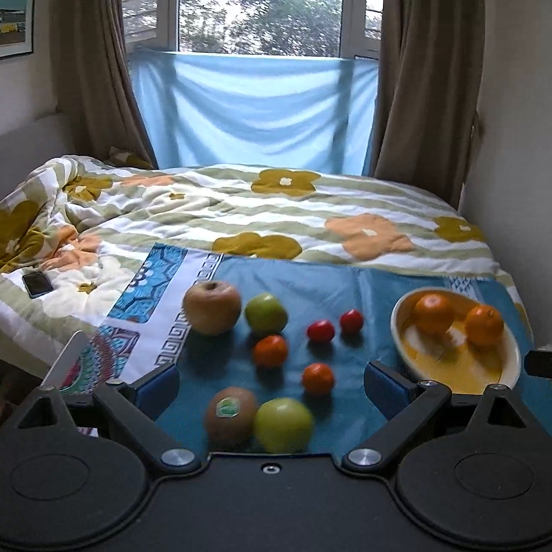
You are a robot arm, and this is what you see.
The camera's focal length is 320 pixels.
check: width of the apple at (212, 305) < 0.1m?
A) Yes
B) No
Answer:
A
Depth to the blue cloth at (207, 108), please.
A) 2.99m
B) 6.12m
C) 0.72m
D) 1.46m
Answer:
D
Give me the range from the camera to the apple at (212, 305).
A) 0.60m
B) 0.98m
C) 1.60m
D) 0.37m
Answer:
D
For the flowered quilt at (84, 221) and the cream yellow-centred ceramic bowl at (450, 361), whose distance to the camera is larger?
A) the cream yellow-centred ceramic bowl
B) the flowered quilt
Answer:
B
